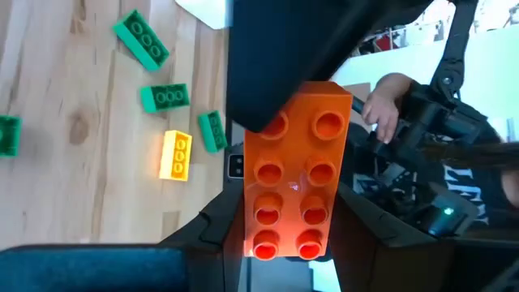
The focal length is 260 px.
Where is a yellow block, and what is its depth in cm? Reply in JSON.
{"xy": [175, 148], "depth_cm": 35.5}
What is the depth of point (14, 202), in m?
0.219
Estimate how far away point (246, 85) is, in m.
0.072
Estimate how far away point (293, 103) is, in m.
0.077
